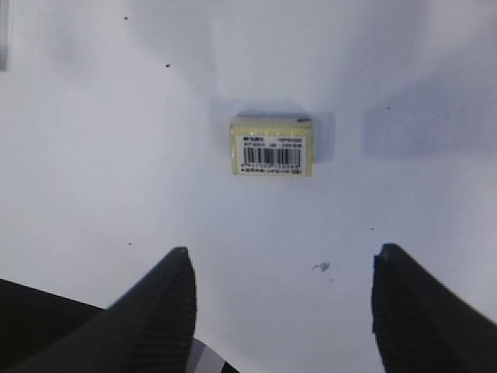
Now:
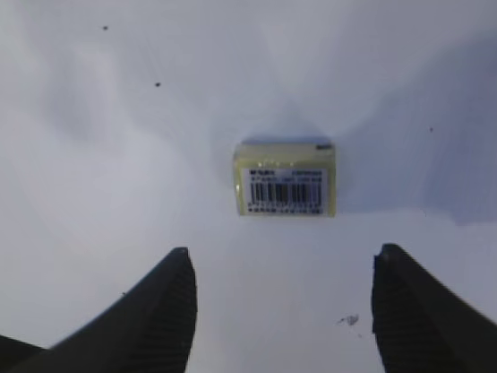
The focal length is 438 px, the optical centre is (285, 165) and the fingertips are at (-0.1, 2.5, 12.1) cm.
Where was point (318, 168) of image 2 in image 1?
[298, 136]
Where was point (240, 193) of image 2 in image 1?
[235, 156]
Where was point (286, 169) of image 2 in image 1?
[272, 136]
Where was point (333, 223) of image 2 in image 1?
[310, 179]
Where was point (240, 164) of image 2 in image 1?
[235, 132]
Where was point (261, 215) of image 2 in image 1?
[251, 174]
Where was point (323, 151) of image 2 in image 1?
[303, 123]
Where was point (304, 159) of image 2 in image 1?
[288, 129]
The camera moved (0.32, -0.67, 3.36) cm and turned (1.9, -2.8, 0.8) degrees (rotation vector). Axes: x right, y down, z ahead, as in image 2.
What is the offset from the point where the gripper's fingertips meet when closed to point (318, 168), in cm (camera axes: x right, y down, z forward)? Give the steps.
Same point in image 1: (298, 136)
Lens distortion: small
With the camera's turn undone = (298, 136) rotated by (-1.9, 2.8, -0.8) degrees = (319, 150)
Parallax in y = 150 - 168 = -18 px
Pixels from centre = 150 - 165 = -15 px
Depth = (focal length × move down - pixels from centre × move ahead) / parallax = (438 × (-0.67) - (-15) × 3.36) / (-18) = (-293.46 - (-50.4)) / (-18) = -243.06 / (-18) = 13.5 cm
Right of the camera = (x - centre x) × depth / focal length = (318 - 285) × 13.5 / 438 = 1.0 cm
Down from the camera = (y - centre y) × depth / focal length = (168 - 165) × 13.5 / 438 = 0.1 cm
From the fingertips = (right, down, depth) - fingertips = (1.0, 0.1, 13.5) - (-0.1, 2.5, 12.1) = (1.1, -2.4, 1.4) cm
Between the fingers? no
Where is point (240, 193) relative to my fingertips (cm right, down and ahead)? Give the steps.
Same point in image 1: (235, 156)
Lens distortion: small
With the camera's turn undone = (235, 156) rotated by (-1.9, 2.8, -0.8) degrees = (257, 171)
Parallax in y = 171 - 193 = -22 px
Pixels from centre = 171 - 165 = 6 px
Depth = (focal length × move down - pixels from centre × move ahead) / parallax = (438 × (-0.67) - 6 × 3.36) / (-22) = (-293.46 - 20.16) / (-22) = -313.62 / (-22) = 14.3 cm
Right of the camera = (x - centre x) × depth / focal length = (240 - 285) × 14.3 / 438 = -1.5 cm
Down from the camera = (y - centre y) × depth / focal length = (193 - 165) × 14.3 / 438 = 0.9 cm
From the fingertips = (right, down, depth) - fingertips = (-1.5, 0.9, 14.3) - (-0.1, 2.5, 12.1) = (-1.4, -1.6, 2.2) cm
Between the fingers? no
